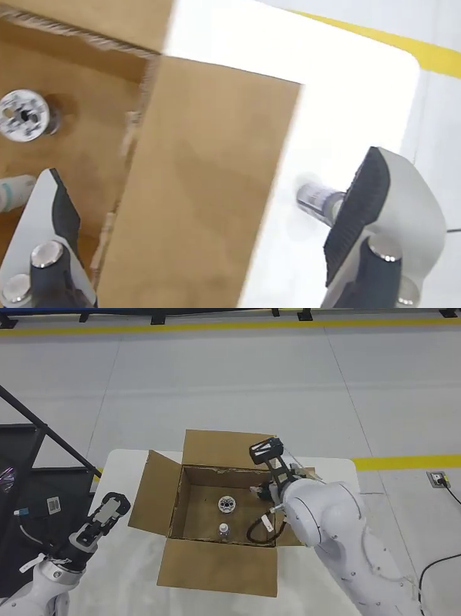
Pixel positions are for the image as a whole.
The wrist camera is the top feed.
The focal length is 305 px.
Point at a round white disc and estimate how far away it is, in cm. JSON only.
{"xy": [22, 115], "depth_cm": 33.5}
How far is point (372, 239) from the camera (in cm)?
7.5
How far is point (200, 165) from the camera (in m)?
0.229
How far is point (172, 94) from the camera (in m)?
0.240
